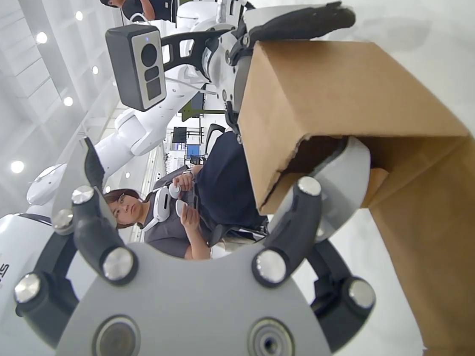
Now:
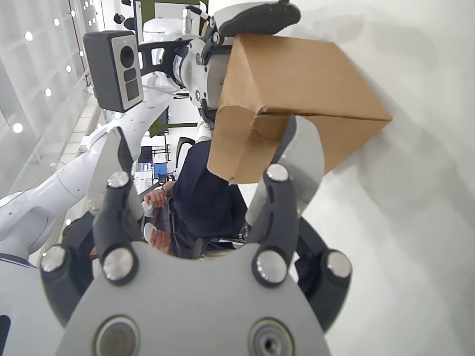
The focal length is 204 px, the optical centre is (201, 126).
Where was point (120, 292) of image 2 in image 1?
on the gripper
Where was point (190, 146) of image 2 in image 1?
[219, 134]
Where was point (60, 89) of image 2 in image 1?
[106, 67]
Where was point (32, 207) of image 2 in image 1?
hidden
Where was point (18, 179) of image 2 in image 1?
[67, 146]
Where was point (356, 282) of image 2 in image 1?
hidden
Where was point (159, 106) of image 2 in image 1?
[188, 95]
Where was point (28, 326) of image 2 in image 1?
hidden
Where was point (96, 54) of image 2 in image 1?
[117, 52]
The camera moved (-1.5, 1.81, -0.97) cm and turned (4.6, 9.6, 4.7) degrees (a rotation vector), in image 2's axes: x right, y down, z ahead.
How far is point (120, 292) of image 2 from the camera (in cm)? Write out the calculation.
Same point in image 1: it moves with the camera, so can't triangulate
Depth ≈ 5.2 cm
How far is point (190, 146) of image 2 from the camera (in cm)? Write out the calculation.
Same point in image 1: (219, 134)
Lens distortion: small
Without the rotation = (219, 134) rotated by (-4.6, -9.6, -4.7) degrees = (186, 150)
Parallax in x = 186 - 190 = -4 px, too small to triangulate
Depth ≈ 100.5 cm
